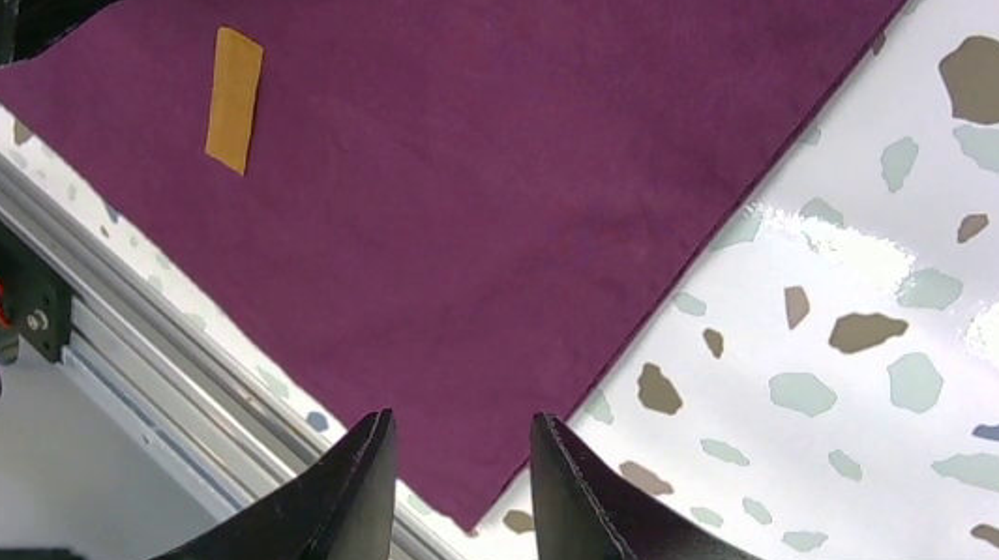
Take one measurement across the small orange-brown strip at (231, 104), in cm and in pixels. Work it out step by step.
Physical size ≈ 5.6 cm
Endpoints: (223, 163), (241, 37)
Size in the image = sqrt((241 - 223)^2 + (163 - 37)^2) = 127 px
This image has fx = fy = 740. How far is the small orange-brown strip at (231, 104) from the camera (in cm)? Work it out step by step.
Distance from the camera = focal length * physical size / size in the image = 740 * 5.6 / 127 = 32.6 cm
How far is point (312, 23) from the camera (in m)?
0.27
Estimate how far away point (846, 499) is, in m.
0.23
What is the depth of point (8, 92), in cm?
39.9
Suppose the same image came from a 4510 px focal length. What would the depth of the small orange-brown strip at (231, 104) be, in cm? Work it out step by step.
Distance from the camera = focal length * physical size / size in the image = 4510 * 5.6 / 127 = 198.9 cm
